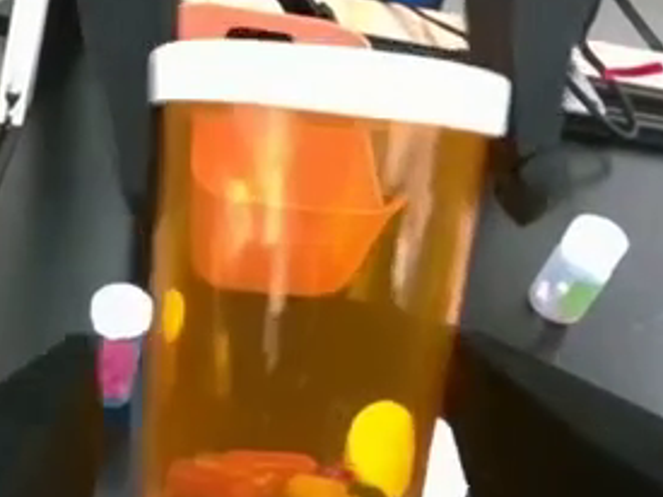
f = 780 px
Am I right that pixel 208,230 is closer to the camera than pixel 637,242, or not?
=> Yep.
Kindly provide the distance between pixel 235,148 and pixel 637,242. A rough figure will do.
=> Around 540mm.
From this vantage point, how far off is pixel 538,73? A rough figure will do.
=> Around 108mm.
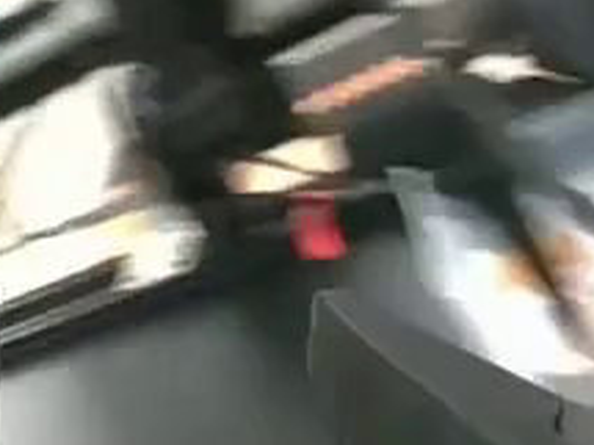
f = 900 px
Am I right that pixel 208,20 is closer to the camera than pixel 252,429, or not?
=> Nope.
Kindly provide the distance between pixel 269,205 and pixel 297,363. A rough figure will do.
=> Around 147mm.
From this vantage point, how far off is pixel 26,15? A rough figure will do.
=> Around 1047mm.
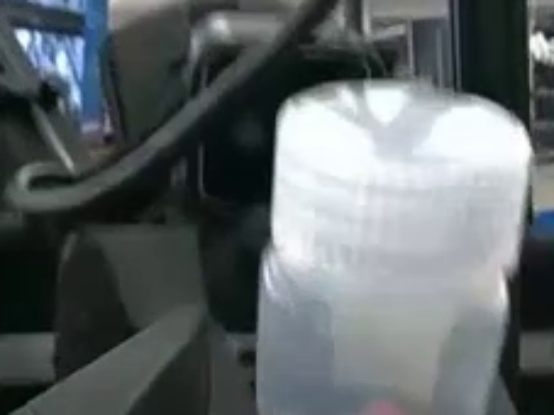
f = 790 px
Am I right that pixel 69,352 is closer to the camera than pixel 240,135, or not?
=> Yep.
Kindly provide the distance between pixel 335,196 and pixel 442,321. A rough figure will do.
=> Around 24mm.
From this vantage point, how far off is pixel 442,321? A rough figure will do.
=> Around 112mm.
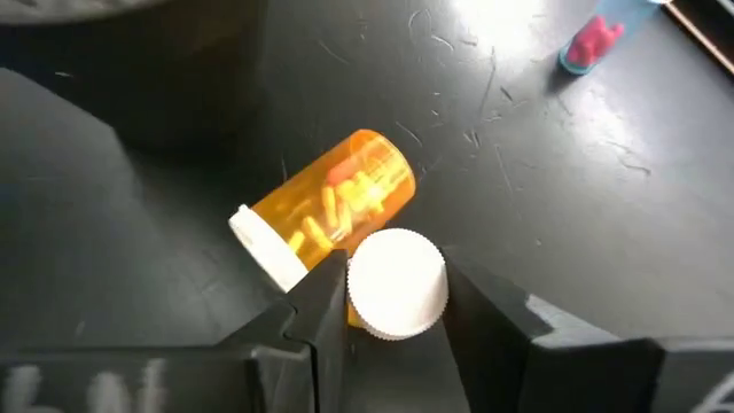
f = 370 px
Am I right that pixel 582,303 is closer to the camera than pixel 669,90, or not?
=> Yep.
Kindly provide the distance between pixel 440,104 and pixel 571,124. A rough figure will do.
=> Around 80mm.
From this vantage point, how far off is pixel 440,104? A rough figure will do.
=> Around 213mm.
